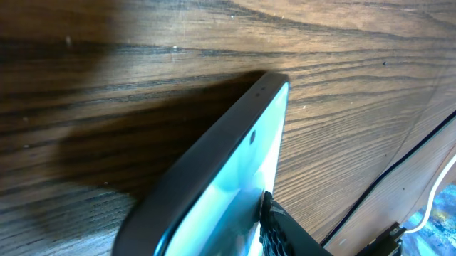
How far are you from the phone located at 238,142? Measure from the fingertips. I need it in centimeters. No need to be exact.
Distance is 4 cm.
